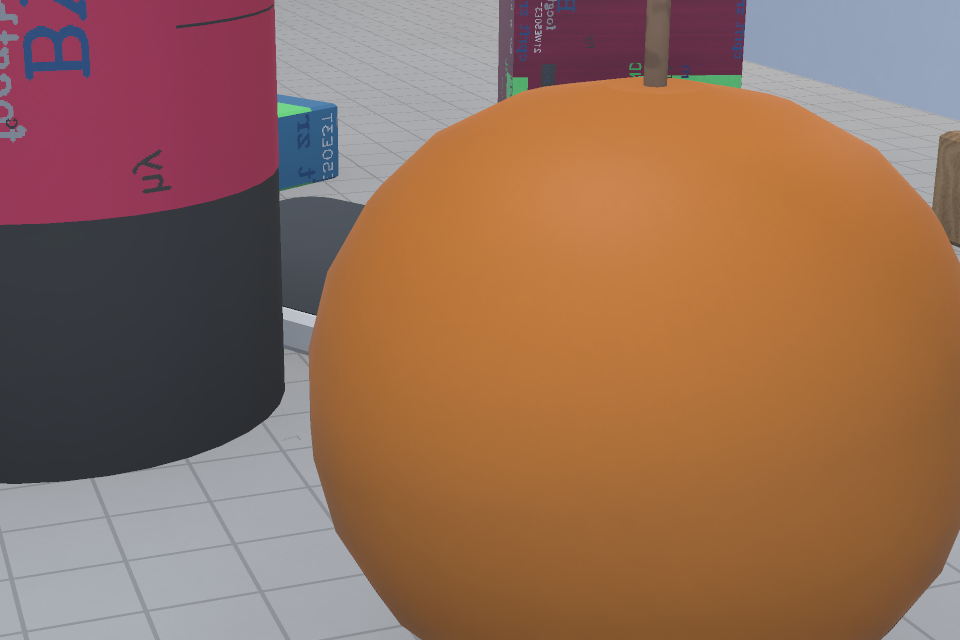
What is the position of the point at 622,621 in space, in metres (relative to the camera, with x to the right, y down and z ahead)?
(0.013, 0.028, 0.148)

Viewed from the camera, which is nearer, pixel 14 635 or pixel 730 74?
pixel 14 635

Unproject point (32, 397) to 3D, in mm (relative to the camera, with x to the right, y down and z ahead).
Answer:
(-66, 11, 232)

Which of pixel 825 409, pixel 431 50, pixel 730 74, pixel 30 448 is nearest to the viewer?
pixel 825 409

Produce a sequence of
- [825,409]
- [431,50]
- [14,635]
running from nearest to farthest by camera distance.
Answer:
[825,409] < [14,635] < [431,50]

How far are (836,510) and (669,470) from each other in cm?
1.7

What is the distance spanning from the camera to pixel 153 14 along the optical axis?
0.223 meters

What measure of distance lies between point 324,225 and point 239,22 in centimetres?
11.6

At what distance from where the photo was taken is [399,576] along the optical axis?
159 millimetres

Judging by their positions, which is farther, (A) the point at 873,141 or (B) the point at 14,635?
(A) the point at 873,141

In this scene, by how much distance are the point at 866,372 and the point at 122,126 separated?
0.122 m

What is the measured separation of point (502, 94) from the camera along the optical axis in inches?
18.79

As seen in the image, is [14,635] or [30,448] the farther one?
[30,448]

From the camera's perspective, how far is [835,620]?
15.2 centimetres

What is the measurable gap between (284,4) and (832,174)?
0.682 meters

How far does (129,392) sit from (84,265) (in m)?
0.021

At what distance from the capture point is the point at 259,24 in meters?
0.244

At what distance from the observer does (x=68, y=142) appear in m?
0.222

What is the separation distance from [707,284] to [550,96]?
35mm

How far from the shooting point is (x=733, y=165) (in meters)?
0.151

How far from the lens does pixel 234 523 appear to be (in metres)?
0.224

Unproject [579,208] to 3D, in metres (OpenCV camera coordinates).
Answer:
(0.009, -0.010, 0.148)

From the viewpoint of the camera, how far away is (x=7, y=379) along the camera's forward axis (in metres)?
0.231
